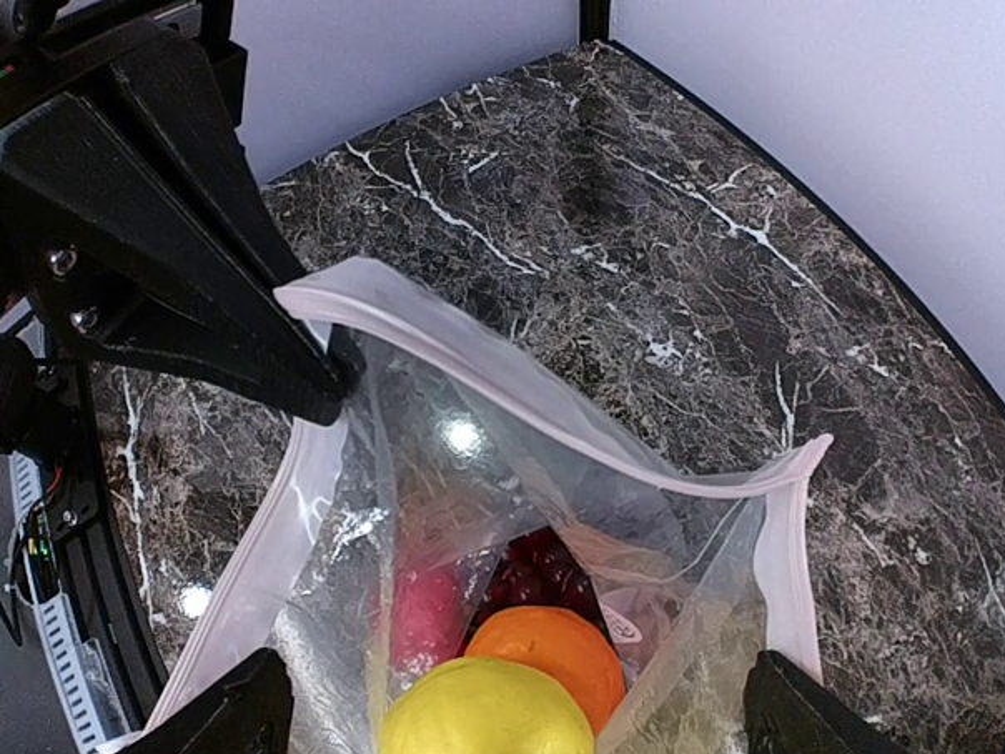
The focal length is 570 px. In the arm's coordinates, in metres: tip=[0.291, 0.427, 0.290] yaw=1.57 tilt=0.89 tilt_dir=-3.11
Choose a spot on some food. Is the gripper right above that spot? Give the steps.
Food: pixel (486, 728)
Where the gripper would land: (532, 672)
Gap right in the picture ≈ -0.014 m
Gap up in the picture ≈ -0.019 m
Picture right, in the arm's axes = (cos(yaw), sin(yaw)) = (cos(1.57), sin(1.57)) = (0.001, 1.000)
Picture up, in the arm's axes = (-sin(yaw), cos(yaw)) = (-1.000, 0.001)
Move = gap right · picture right + gap up · picture up = -0.014 · (0.001, 1.000) + (-0.019) · (-1.000, 0.001) = (0.019, -0.014) m
New position = tip + move = (0.291, 0.427) + (0.019, -0.014) = (0.310, 0.413) m
Distance to move = √(0.019² + (-0.014)²) = 0.024 m
Lined up (within 0.02 m)? 0.024 ≥ 0.02, so no
